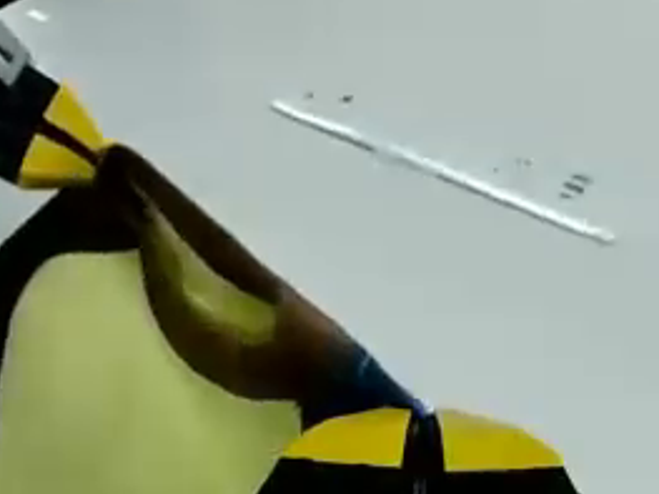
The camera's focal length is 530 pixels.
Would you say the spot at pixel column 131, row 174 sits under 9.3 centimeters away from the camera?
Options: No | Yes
No
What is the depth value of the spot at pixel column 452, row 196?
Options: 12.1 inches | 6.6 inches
12.1 inches
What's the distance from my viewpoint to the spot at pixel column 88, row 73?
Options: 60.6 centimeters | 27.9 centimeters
60.6 centimeters
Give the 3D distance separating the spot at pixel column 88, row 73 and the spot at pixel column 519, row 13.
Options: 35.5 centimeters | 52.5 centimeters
52.5 centimeters
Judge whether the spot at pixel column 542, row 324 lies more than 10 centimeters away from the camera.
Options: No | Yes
Yes
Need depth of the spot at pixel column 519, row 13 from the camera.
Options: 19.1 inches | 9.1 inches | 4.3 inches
19.1 inches
